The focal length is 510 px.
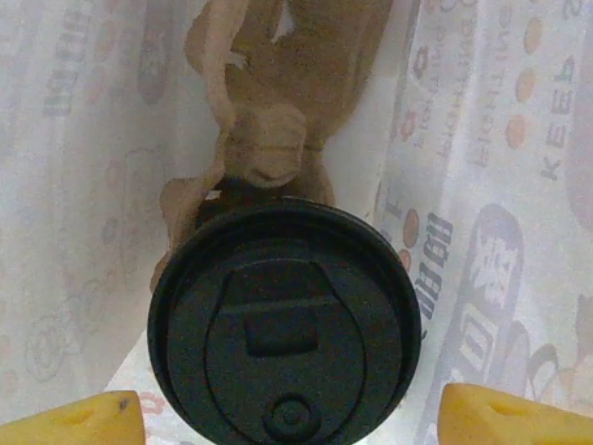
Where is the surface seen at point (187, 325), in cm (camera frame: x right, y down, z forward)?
(-3.2, 3.0, 14.8)

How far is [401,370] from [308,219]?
0.178ft

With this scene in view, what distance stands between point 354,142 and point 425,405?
0.15 meters

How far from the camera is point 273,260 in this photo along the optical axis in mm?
143

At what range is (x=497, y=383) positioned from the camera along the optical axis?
0.12 m

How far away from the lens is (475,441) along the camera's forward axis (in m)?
0.08

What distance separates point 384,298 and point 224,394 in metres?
0.06

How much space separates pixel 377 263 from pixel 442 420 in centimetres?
6.3

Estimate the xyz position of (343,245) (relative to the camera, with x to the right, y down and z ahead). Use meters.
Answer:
(0.014, 0.007, 0.149)

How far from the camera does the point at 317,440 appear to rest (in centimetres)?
15.7

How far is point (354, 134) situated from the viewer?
271 millimetres

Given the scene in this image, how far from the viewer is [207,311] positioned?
14.7 centimetres

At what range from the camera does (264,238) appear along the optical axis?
0.480 feet

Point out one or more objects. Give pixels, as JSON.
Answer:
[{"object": "takeout coffee", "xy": [285, 327]}, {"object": "brown pulp carrier", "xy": [304, 25]}]

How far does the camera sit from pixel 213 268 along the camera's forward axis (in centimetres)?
14.4
